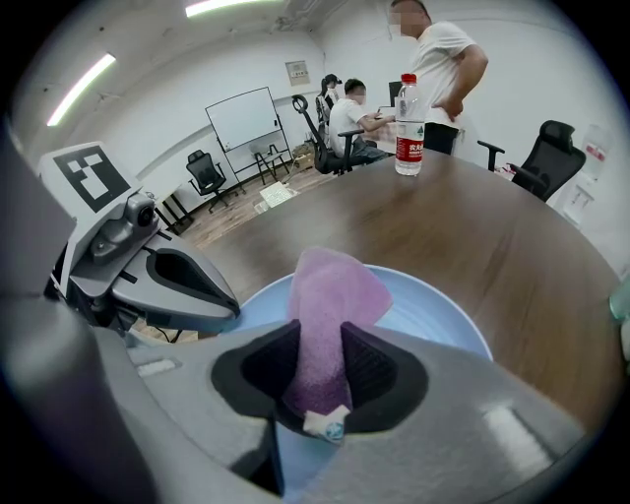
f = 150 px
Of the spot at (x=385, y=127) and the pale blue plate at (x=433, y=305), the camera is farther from the spot at (x=385, y=127).
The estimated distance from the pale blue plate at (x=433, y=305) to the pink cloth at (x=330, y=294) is 0.09 m.
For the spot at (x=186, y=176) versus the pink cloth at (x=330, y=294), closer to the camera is the pink cloth at (x=330, y=294).
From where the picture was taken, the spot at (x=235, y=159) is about 2.55 m away.
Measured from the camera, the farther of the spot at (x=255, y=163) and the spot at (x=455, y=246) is the spot at (x=255, y=163).
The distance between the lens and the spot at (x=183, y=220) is 2.68 m.
